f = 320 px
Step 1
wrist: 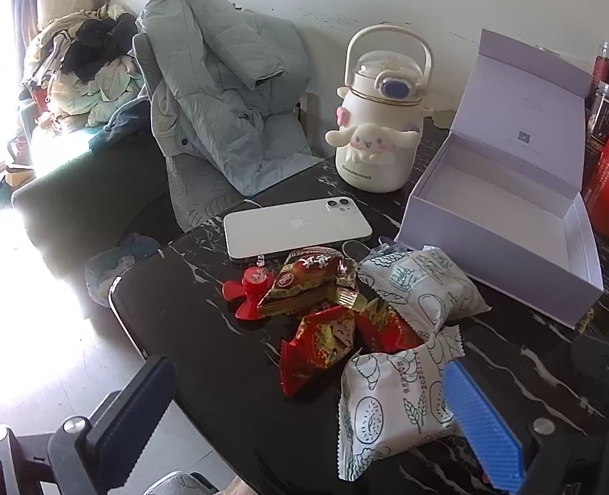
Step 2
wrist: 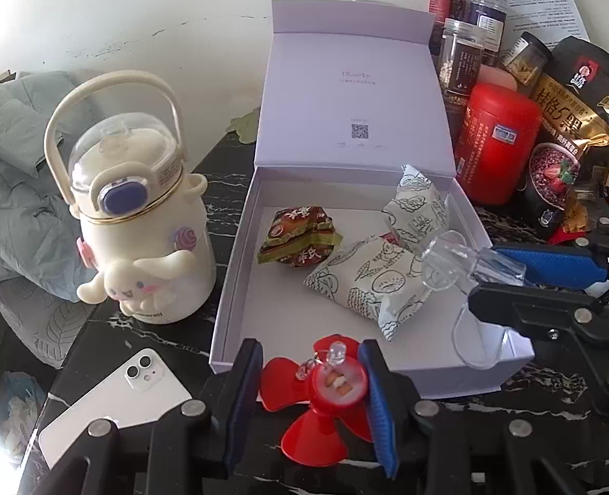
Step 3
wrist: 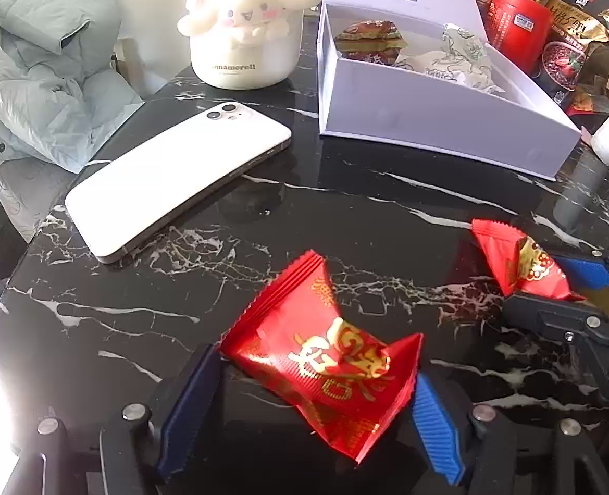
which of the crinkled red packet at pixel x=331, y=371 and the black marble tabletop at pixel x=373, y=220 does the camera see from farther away black marble tabletop
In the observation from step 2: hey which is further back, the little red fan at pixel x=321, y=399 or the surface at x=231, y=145 surface at x=231, y=145
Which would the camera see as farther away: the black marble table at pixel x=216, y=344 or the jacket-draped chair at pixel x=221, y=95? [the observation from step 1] jacket-draped chair
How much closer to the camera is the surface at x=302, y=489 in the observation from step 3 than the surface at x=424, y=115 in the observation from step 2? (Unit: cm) 25.0
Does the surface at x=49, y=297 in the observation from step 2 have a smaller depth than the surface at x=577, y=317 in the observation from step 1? Nope.
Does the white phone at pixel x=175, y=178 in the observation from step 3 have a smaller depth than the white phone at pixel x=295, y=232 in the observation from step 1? Yep.
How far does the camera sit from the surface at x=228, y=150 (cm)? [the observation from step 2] 48.2
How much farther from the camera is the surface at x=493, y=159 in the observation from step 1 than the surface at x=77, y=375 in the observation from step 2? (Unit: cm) 18.8
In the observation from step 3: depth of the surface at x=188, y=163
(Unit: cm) 18.1
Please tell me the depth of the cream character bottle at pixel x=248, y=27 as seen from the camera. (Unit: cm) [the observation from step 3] 18.2
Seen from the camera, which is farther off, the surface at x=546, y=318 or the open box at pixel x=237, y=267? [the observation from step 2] open box at pixel x=237, y=267
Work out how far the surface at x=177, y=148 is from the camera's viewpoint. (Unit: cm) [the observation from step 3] 18.9
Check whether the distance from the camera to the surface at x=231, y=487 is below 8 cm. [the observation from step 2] Nope.
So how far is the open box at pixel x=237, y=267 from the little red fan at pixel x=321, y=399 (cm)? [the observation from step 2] 17.7
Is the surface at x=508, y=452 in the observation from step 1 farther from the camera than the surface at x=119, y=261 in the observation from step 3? Nope.
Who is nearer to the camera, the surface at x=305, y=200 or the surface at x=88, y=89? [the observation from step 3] surface at x=305, y=200
